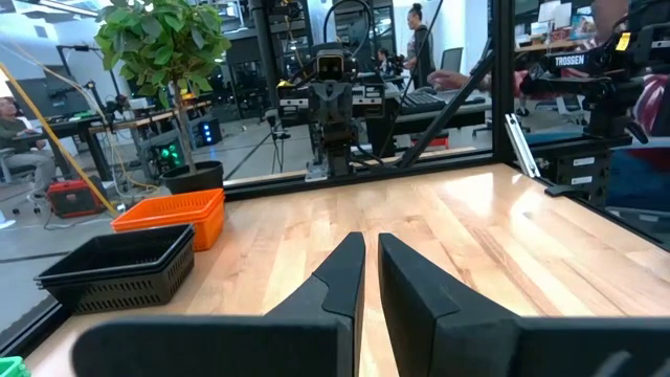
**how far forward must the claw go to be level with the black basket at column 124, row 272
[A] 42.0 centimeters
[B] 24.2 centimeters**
[B]

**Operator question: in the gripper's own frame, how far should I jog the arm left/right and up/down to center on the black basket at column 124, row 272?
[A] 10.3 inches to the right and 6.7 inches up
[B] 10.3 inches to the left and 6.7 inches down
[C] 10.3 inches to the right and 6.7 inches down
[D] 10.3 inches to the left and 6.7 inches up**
[B]

